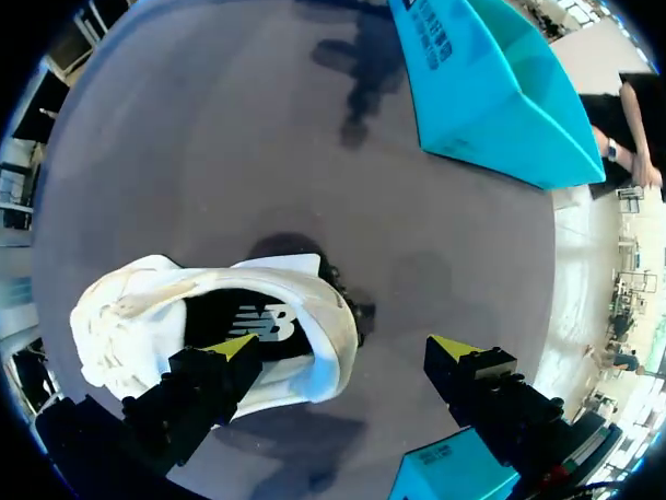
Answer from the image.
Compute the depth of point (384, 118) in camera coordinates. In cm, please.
~21.6 cm
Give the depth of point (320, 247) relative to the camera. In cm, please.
~20.4 cm
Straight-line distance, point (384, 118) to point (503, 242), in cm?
~22.1 cm
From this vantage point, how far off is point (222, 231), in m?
~0.188 m
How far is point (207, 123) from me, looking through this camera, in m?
~0.182 m
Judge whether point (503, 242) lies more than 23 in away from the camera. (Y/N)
N
